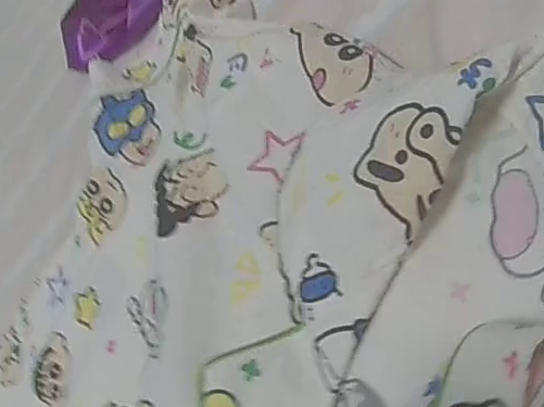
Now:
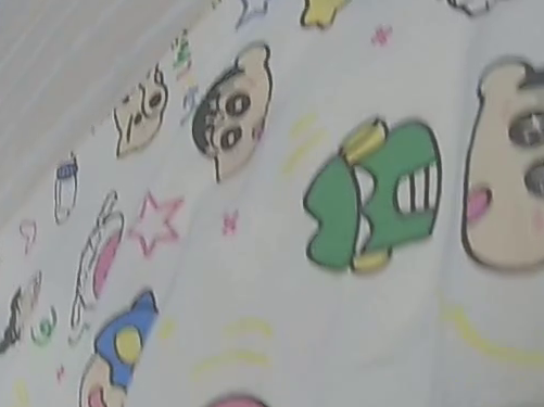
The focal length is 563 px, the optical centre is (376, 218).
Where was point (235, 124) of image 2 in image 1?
[55, 383]
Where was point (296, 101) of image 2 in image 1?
[79, 380]
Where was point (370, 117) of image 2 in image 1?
[109, 402]
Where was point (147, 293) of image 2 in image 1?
out of view
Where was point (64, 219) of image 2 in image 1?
out of view
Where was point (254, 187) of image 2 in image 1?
out of view
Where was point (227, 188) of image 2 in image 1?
out of view
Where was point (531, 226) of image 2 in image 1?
out of view
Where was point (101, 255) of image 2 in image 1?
out of view
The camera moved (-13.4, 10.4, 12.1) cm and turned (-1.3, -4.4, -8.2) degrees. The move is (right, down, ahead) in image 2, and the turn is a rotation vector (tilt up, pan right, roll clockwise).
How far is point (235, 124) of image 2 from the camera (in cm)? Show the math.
In image 1: (55, 383)
Lens distortion: too large to triangulate
Depth by eye: about 20.8 cm
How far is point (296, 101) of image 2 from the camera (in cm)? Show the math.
In image 1: (79, 380)
Lens distortion: too large to triangulate
Depth by eye: about 19.2 cm
